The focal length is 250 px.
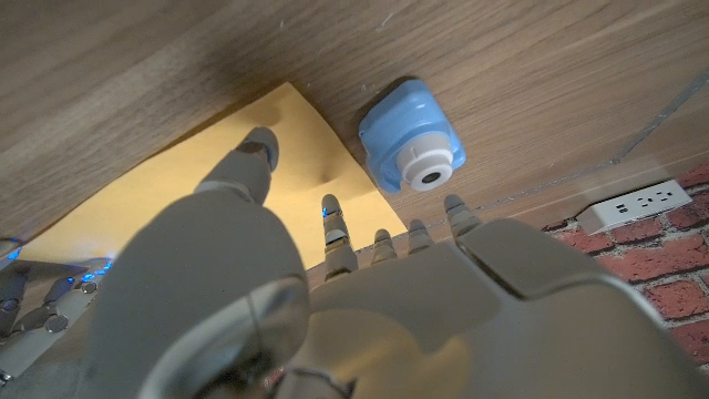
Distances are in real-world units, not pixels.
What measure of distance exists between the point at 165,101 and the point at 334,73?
89 mm

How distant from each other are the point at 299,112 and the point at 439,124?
0.284ft

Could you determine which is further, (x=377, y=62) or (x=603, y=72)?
(x=603, y=72)

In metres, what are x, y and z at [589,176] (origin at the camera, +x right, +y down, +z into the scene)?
(0.352, -0.039, 0.361)

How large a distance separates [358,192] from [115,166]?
18.1 cm

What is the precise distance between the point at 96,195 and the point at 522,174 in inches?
16.12

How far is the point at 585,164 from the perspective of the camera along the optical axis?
0.319 m

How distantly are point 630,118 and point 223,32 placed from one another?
365 millimetres

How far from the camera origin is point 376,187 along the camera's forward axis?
248 mm

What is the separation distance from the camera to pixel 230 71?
122 millimetres

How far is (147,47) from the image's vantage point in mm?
106

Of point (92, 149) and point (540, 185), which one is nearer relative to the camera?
point (92, 149)

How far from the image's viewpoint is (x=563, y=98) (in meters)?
0.198

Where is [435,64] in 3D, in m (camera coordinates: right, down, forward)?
(0.051, -0.077, 0.146)

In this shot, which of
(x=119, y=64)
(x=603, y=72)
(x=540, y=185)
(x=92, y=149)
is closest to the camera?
(x=119, y=64)

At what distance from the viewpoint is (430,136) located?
0.499 feet

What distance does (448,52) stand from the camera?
0.462ft

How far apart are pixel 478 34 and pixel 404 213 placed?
20.6 centimetres

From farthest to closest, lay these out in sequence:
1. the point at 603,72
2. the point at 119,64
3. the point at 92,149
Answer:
1. the point at 603,72
2. the point at 92,149
3. the point at 119,64

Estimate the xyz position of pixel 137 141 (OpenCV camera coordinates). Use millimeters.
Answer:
(-123, -35, 143)

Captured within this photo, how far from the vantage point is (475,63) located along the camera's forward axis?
0.152m

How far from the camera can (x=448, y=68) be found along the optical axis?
0.150 m

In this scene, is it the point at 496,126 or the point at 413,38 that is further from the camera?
the point at 496,126
